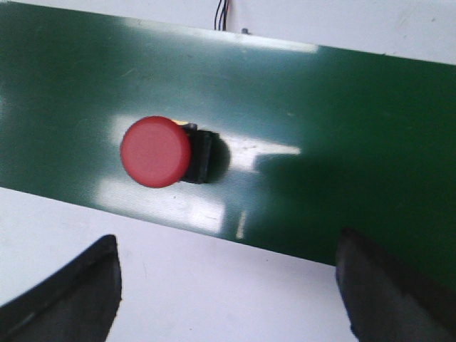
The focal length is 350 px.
Is the gripper going to be short of the red button even after moving 17 centimetres in the direction it points?
No
How far is the red button displaced vertically from the end effector's aim, in the end effector frame?
1.5 centimetres up
What direction, left or right, puts the gripper in line with the red button?
Left
